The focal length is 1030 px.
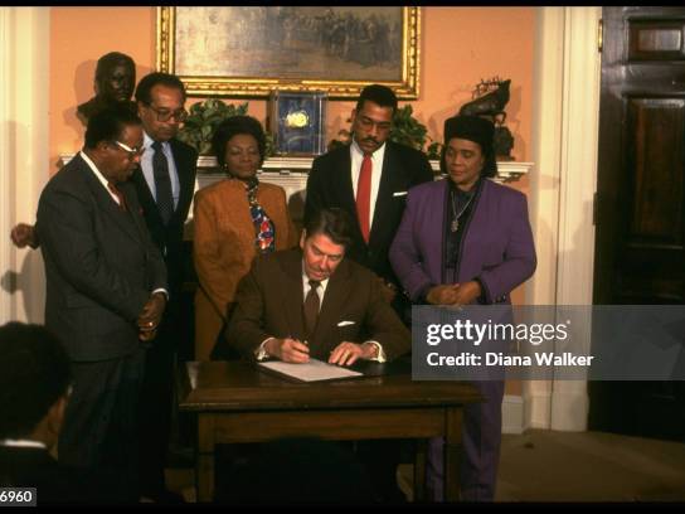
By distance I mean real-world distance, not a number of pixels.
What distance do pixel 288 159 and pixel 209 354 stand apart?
122 centimetres

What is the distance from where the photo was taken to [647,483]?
489 cm

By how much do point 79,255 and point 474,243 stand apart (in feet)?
5.05

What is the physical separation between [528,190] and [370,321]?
7.50ft

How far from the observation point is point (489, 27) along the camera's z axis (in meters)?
5.66

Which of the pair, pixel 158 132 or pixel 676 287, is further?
pixel 676 287

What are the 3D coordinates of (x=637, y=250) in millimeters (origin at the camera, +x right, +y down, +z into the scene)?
(1642, -39, 5711)

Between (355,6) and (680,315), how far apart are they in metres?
2.45

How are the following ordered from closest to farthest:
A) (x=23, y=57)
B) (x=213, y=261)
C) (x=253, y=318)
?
(x=253, y=318) → (x=213, y=261) → (x=23, y=57)

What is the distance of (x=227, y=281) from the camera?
4.45m

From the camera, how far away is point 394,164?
4648 mm

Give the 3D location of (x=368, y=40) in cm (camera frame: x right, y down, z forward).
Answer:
(14, -117, 557)

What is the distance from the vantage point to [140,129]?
387cm

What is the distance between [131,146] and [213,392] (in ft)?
3.83

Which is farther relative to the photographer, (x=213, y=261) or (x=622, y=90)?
(x=622, y=90)

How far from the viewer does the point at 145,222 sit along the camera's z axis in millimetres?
4402

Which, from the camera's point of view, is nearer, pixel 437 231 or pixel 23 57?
pixel 437 231

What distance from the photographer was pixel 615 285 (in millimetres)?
5797

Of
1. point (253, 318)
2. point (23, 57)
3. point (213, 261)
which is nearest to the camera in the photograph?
point (253, 318)

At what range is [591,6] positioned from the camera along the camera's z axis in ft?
18.4

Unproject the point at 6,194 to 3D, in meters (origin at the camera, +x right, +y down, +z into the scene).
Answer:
(-1.74, -0.32, 5.32)

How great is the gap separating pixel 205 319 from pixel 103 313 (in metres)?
0.81

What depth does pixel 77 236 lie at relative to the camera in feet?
12.2
